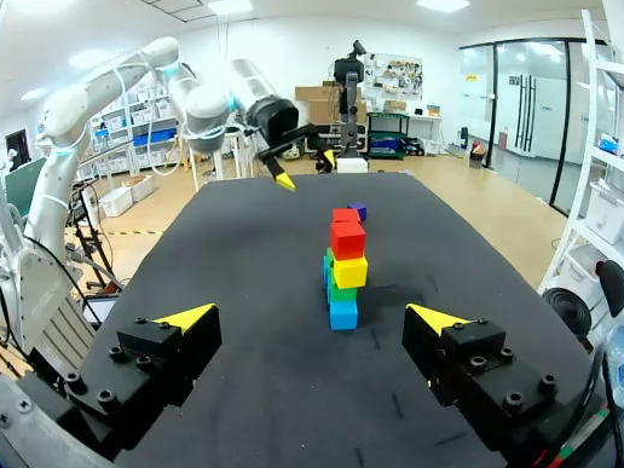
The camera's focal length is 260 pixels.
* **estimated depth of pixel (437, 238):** 46 centimeters
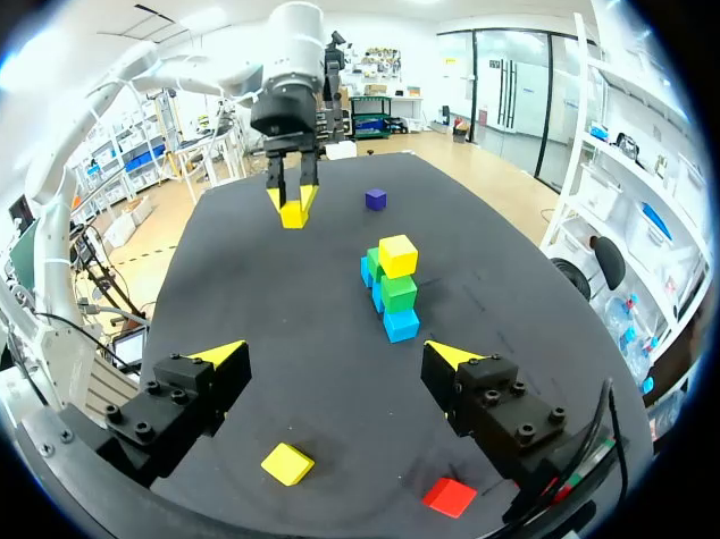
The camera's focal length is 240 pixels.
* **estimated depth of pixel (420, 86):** 363 centimeters
